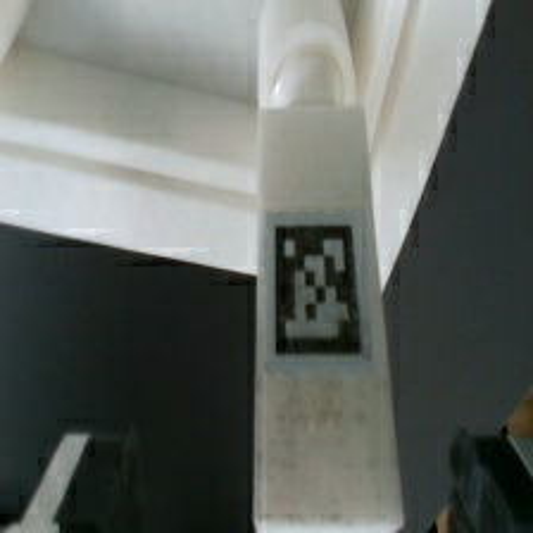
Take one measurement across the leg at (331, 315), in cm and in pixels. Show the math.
Actual size ≈ 3.0 cm
Edges: (258, 315), (381, 315)
Apparent size = 381 − 258 = 123 px
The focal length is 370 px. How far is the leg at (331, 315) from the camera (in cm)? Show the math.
Depth = focal length × actual size / apparent size = 370 × 3.0 / 123 = 9.0 cm
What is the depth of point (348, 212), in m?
0.099
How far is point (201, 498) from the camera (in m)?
0.312
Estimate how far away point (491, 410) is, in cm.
26.2
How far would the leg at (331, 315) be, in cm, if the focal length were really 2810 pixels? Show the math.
Depth = focal length × actual size / apparent size = 2810 × 3.0 / 123 = 68.5 cm
